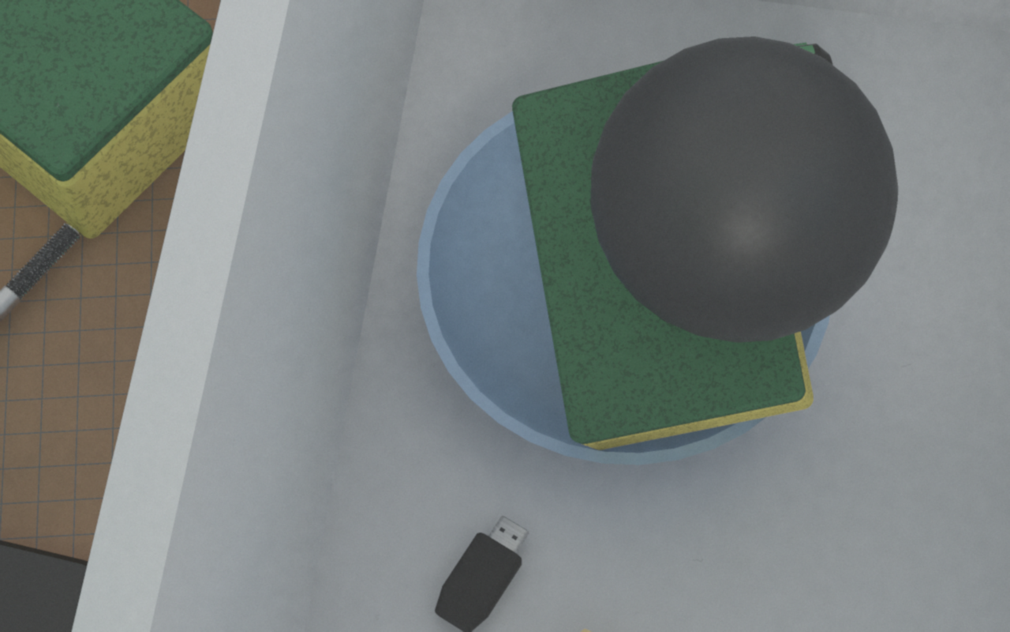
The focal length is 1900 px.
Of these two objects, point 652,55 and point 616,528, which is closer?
point 616,528

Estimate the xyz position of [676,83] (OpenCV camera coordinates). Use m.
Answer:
(0.035, -0.047, 0.389)

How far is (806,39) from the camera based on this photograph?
0.533m

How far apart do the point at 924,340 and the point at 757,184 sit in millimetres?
139

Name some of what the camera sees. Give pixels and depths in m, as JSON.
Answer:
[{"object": "plug", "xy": [481, 576], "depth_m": 0.466}, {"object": "ball", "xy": [744, 189], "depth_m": 0.376}]

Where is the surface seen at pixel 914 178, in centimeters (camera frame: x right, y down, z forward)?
(11.1, -3.7, 51.6)

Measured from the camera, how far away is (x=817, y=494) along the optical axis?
482mm

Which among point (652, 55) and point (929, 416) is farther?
point (652, 55)

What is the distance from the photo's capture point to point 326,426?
18.08 inches

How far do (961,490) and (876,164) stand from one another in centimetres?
12.7

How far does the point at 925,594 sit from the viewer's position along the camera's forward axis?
1.547 ft

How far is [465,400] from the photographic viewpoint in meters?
0.492

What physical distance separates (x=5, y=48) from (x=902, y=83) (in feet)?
0.792

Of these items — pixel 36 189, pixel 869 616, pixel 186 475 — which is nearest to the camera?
pixel 186 475

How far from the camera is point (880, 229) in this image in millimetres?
391

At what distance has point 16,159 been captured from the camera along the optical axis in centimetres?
49.5

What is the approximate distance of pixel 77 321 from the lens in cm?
50.4

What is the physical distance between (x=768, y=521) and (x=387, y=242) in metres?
0.125
